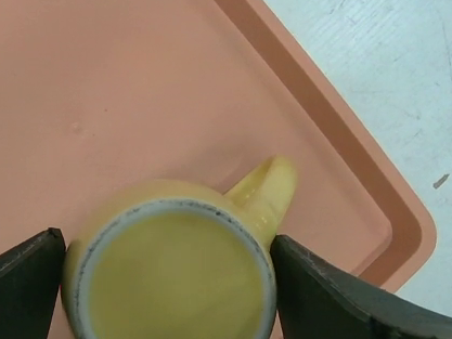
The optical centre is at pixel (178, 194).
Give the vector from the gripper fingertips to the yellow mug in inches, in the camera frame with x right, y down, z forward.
(0.1, 0.4, -1.2)
